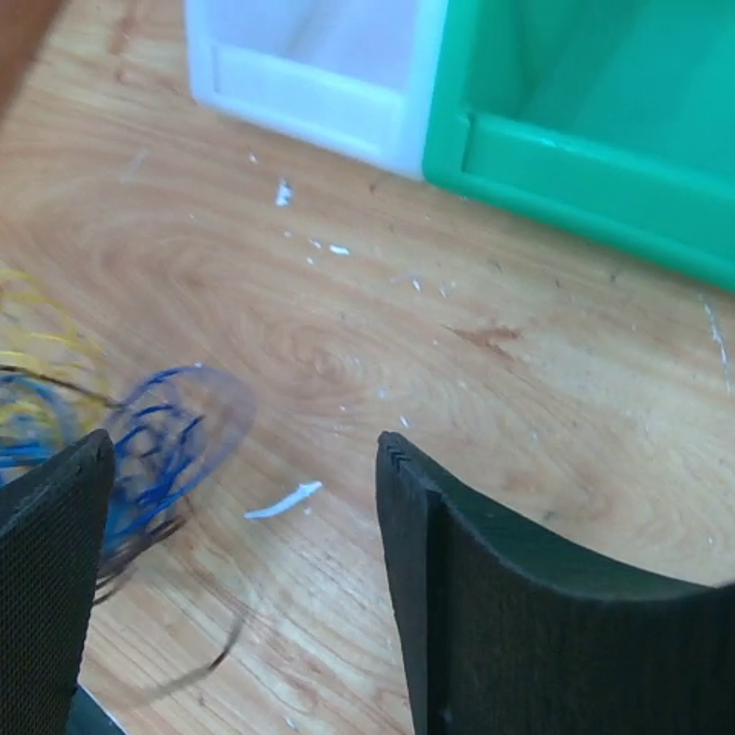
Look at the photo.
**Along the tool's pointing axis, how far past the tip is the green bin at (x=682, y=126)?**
0.135 meters

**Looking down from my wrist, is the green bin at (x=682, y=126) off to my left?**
No

